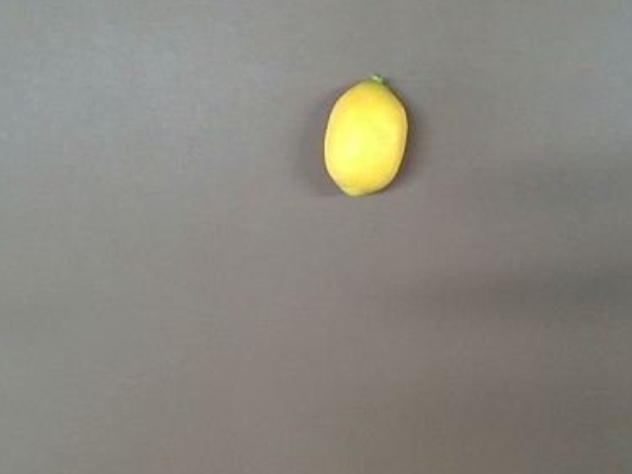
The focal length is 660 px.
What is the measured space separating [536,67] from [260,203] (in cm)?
25.3

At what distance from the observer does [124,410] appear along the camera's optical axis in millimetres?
605

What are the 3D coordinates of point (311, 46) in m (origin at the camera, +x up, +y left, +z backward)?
(0.154, 0.003, -0.543)

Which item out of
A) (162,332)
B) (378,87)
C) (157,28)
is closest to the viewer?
(378,87)

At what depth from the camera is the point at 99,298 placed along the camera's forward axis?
589 mm

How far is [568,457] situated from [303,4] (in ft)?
1.518

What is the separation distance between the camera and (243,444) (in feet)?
1.984

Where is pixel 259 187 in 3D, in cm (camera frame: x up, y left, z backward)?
(4.1, 4.8, -56.4)

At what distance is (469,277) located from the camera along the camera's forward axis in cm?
56.6

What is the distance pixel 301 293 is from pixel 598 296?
260mm

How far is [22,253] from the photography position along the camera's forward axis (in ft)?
1.922

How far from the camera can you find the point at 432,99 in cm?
54.4

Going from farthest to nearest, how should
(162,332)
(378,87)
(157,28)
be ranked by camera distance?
(162,332) > (157,28) > (378,87)

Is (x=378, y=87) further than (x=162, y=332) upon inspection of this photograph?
No

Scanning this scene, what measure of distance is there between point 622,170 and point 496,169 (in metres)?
0.105

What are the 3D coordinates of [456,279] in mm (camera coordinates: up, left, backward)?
(-37, -122, -567)

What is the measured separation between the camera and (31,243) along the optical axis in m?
0.584

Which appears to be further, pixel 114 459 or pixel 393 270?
pixel 114 459

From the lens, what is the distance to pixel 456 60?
538mm

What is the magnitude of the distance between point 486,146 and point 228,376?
0.992 feet

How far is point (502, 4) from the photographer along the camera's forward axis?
0.529 meters

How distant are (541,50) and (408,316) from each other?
24.7 centimetres

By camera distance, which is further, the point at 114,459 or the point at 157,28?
the point at 114,459
